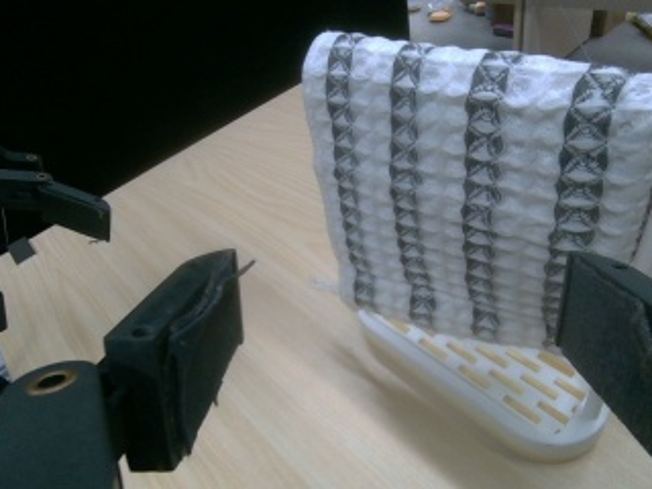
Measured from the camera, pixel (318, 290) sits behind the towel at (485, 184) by 19.8 centimeters.
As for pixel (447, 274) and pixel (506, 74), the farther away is pixel (447, 274).
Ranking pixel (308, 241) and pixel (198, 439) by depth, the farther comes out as pixel (308, 241).
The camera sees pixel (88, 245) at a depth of 47.5 centimeters.
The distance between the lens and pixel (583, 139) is 12.3 centimeters.
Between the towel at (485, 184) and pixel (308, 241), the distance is 25.4 centimeters.
